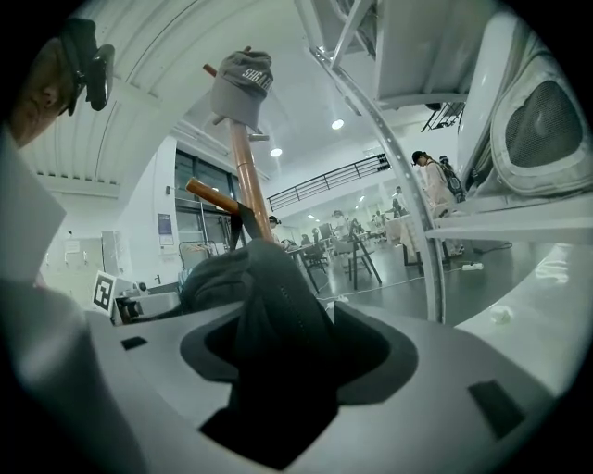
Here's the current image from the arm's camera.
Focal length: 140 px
- straight-line distance the surface at (350, 258) to the surface at (329, 264) (meters): 1.61
- the surface at (207, 175) rearward offset from the surface at (329, 264) (meters): 0.60
- the surface at (181, 201) camera distance (meters): 2.88
- the surface at (297, 144) distance from viewpoint (meters): 4.80
- the surface at (356, 139) depth from viewpoint (meters): 4.84
- far object the surface at (373, 179) vs the surface at (350, 258): surface at (373, 179)
- the surface at (373, 179) ↔ the surface at (181, 201) distance (meters): 6.28
